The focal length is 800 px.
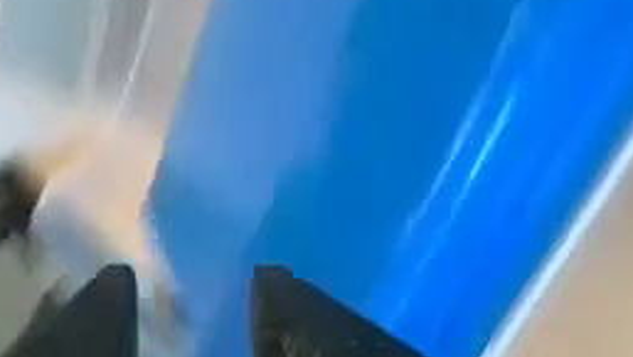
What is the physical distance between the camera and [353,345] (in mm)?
84

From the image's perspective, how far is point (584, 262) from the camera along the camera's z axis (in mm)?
237

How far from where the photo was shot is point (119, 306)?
0.286ft

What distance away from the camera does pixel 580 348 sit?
0.798ft

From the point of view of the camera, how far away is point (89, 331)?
0.08m

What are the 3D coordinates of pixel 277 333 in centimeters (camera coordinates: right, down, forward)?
(-0.5, 1.8, 9.5)

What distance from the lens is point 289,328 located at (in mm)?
93

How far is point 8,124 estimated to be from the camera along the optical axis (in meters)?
0.31

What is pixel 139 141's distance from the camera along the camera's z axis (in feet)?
1.06

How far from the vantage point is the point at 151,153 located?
318mm
